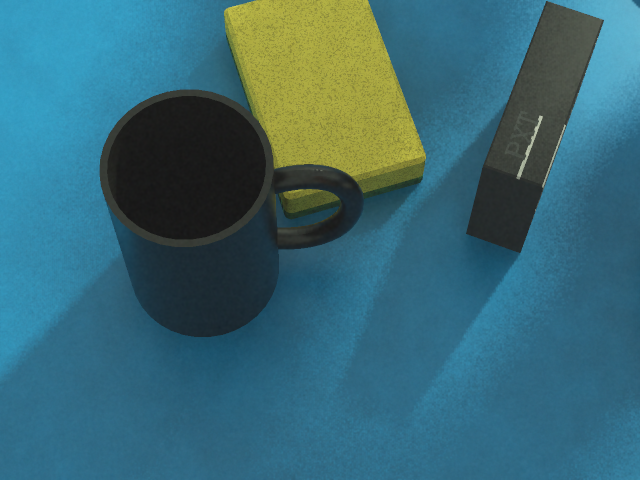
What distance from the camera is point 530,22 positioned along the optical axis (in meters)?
0.72

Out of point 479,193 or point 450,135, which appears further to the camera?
point 450,135

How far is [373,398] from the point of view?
2.135 ft

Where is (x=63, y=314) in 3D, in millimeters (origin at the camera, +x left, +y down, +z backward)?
(114, 33, -665)

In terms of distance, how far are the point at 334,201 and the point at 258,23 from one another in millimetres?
91

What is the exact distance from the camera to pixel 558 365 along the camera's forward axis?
657mm

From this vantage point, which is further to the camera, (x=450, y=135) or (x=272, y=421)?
(x=450, y=135)

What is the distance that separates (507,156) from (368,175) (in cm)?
7.5

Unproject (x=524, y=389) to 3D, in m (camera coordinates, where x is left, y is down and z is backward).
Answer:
(-0.089, 0.065, -0.653)

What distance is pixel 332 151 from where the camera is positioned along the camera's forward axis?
66.8cm

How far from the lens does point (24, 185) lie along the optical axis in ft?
2.26

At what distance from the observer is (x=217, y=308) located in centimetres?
62.9

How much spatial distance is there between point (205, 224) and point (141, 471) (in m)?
0.12

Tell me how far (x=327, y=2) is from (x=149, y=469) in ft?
0.75

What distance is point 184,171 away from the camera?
2.132 ft

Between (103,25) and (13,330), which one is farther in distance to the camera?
(103,25)

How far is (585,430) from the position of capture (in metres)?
0.65

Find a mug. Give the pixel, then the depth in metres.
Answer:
(202, 191), 0.672 metres

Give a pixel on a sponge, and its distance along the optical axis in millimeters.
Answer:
(325,94), 679 millimeters
